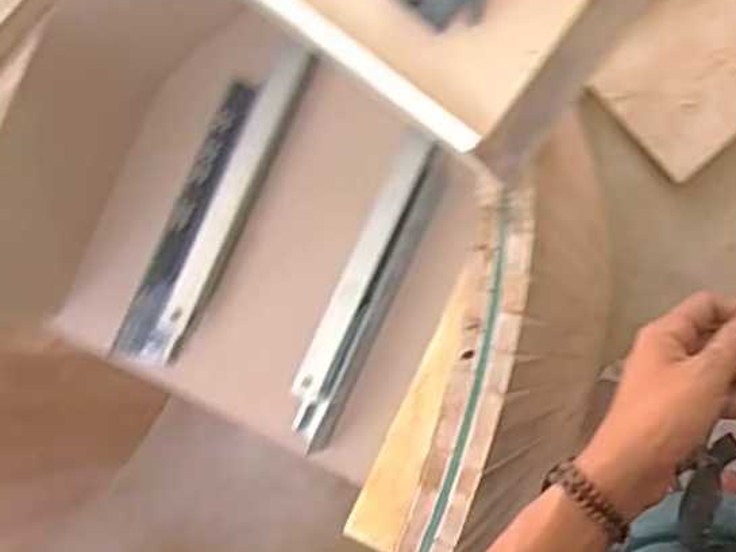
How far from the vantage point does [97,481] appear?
1.865 meters

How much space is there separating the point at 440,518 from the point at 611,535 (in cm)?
23.2

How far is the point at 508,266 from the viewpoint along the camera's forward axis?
2.010 ft

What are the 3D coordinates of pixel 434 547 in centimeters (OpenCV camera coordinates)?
(5.2, 20.6, 61.5)

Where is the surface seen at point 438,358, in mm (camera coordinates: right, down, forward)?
(59, 66, 655)

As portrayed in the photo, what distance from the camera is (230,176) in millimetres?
910

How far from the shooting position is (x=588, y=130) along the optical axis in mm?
1481

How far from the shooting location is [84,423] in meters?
1.721

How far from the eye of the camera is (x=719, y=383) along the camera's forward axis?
40.8 centimetres

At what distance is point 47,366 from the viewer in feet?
4.839

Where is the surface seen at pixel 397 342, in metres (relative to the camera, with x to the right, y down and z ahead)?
(0.037, 0.070, 0.871)

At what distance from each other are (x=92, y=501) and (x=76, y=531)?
9.1cm

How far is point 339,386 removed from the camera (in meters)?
0.838

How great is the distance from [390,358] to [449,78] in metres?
0.415

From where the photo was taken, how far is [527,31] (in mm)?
505
